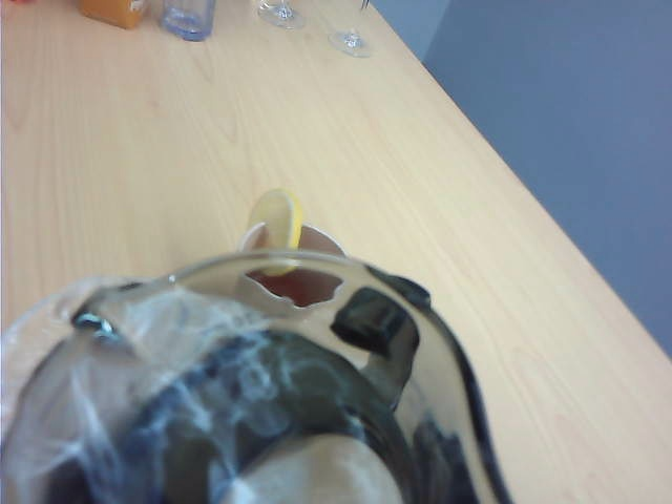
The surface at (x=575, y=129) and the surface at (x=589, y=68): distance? About 190 millimetres.
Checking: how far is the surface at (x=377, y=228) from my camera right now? About 507 millimetres from the camera.
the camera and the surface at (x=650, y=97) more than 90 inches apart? no
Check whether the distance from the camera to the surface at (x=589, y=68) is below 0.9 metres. no
